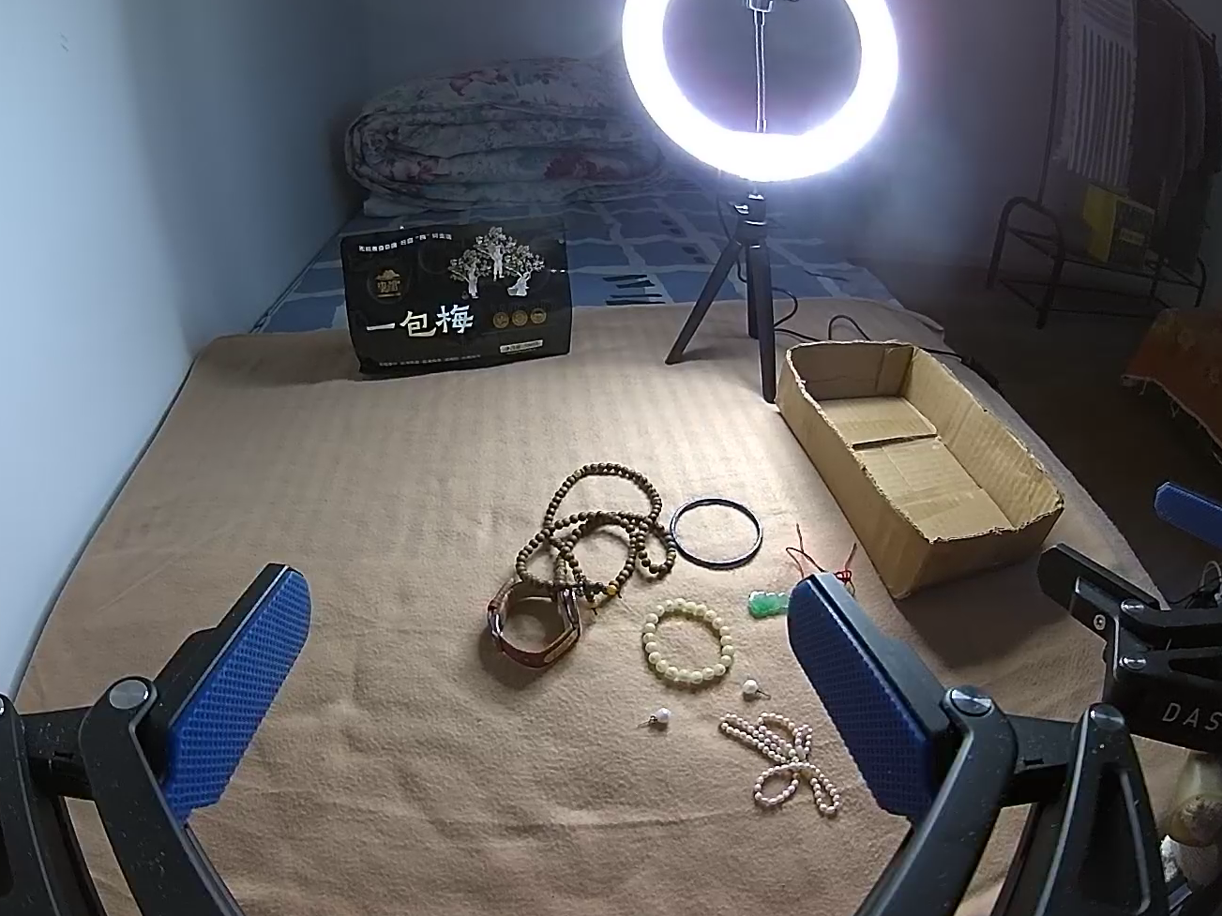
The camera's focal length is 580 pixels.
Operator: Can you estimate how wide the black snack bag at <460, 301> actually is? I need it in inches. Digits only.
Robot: 6.1
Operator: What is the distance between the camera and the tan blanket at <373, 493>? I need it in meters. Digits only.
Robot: 0.454
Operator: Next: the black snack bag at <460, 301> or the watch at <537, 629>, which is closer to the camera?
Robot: watch
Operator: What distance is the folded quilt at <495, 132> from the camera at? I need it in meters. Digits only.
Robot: 1.136
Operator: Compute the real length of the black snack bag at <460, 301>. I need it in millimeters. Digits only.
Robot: 236
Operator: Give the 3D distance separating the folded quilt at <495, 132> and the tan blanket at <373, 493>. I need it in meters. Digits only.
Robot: 0.950
